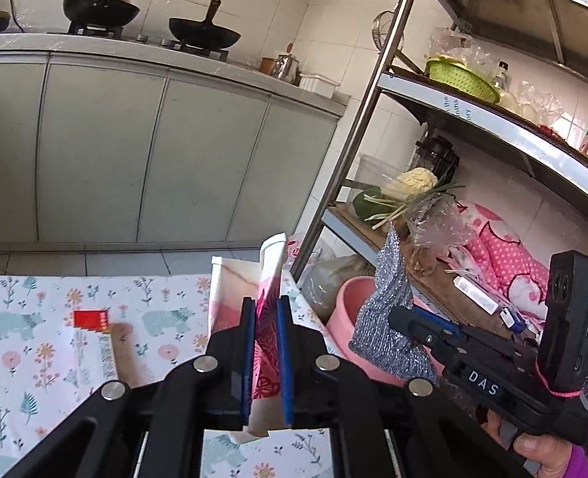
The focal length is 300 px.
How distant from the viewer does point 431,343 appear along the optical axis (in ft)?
0.584

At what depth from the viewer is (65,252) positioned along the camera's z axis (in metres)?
0.899

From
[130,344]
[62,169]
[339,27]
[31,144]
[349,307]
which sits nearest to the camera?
[130,344]

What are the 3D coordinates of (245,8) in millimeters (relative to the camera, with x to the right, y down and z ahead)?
(-223, -1201, 1209)

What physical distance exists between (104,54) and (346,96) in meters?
0.995

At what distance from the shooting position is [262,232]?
140.7 centimetres

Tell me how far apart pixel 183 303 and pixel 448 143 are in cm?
84.8

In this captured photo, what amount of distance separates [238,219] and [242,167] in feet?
0.805

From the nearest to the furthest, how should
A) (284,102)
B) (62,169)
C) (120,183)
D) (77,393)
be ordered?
(77,393) → (62,169) → (120,183) → (284,102)

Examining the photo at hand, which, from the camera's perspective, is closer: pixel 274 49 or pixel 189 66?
pixel 189 66

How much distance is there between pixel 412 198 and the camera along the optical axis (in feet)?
2.222

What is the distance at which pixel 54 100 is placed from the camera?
0.596 metres

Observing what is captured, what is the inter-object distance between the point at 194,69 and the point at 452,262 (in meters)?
0.953

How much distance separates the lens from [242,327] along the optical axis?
98mm

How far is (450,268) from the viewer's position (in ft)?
2.350

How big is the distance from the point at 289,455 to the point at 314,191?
49.40 inches

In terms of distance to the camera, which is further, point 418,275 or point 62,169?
point 62,169

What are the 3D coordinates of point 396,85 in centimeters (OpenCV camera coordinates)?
(25.2, -36.0, 61.9)

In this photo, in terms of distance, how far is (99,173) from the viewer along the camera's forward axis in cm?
81.7

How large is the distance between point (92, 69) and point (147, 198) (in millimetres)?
502

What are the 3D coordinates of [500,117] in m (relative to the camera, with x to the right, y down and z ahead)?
(0.407, -0.229, 0.446)

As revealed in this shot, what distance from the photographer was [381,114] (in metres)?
1.107
